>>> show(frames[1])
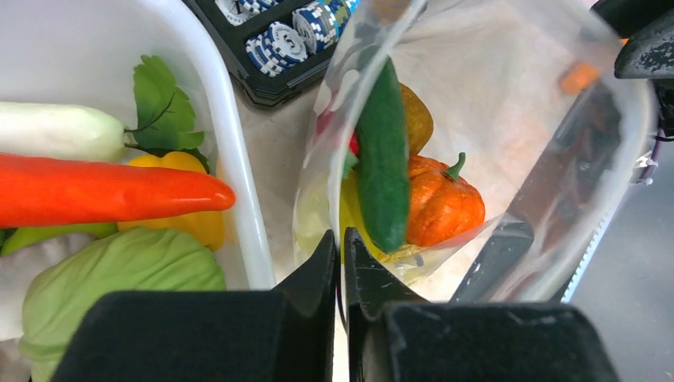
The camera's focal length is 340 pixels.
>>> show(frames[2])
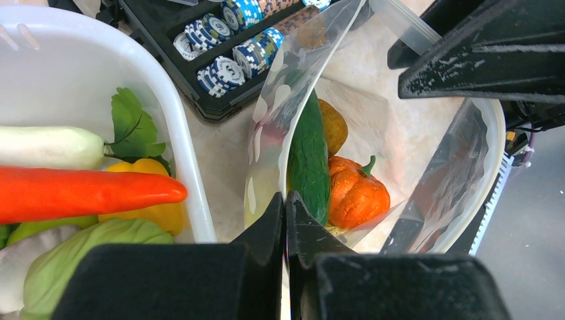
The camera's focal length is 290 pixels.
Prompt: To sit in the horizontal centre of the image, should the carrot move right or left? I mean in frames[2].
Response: right

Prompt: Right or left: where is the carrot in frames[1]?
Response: left

